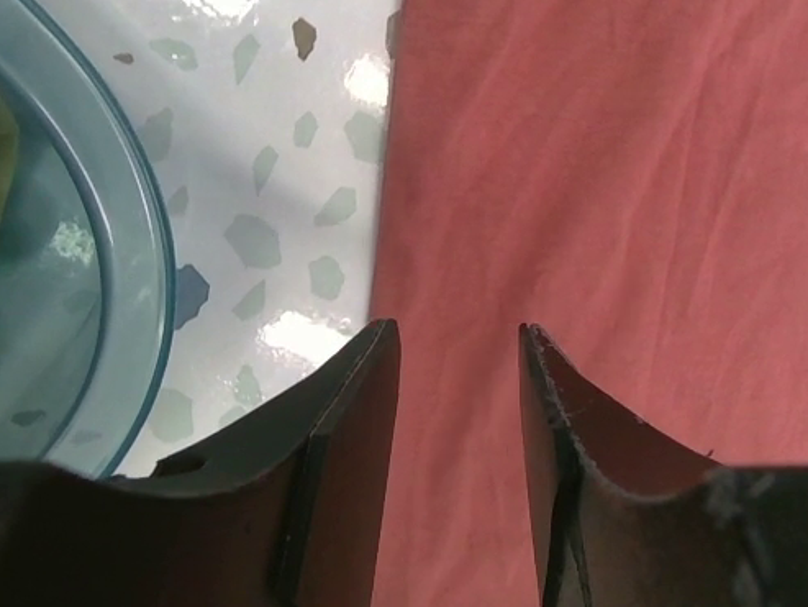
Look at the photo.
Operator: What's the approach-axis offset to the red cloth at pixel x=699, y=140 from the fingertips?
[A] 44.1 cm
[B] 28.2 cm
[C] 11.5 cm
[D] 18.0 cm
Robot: [C] 11.5 cm
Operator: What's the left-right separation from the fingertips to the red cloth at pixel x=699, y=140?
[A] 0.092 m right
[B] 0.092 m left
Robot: [A] 0.092 m right
